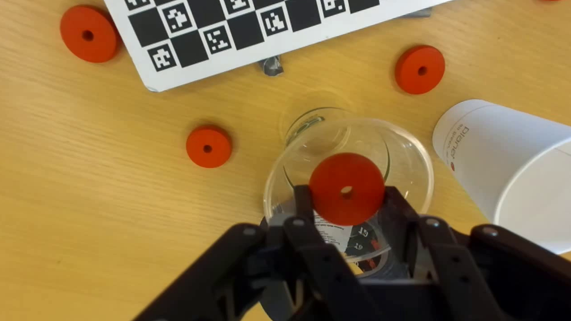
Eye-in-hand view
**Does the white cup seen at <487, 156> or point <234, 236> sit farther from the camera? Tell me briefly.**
I'd go with the white cup seen at <487, 156>.

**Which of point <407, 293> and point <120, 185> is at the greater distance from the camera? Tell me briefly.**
That would be point <120, 185>.

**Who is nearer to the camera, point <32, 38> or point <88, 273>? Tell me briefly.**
Point <32, 38> is nearer.

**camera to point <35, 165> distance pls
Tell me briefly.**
Roughly 0.274 meters.

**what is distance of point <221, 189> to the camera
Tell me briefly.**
About 0.299 meters.

